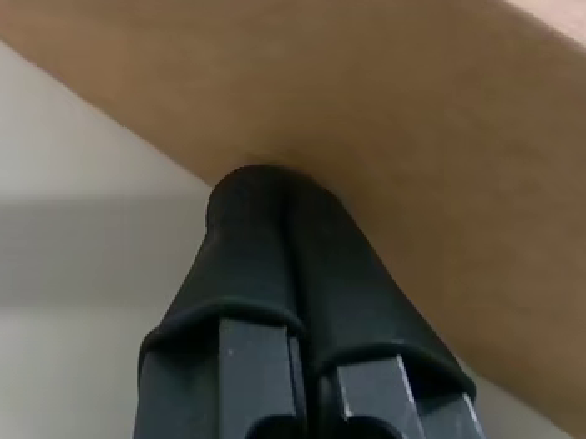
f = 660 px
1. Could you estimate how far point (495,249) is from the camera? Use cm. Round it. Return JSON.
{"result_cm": 8}
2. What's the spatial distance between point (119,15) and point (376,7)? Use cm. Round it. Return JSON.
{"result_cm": 4}
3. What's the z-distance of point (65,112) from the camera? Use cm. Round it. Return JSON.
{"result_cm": 11}
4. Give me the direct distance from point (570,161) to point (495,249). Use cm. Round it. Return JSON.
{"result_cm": 2}
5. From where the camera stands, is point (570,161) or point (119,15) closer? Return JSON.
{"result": "point (570,161)"}
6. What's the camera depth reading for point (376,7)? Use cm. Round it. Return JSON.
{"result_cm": 7}
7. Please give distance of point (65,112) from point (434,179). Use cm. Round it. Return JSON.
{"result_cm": 6}
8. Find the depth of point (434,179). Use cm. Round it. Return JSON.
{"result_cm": 8}
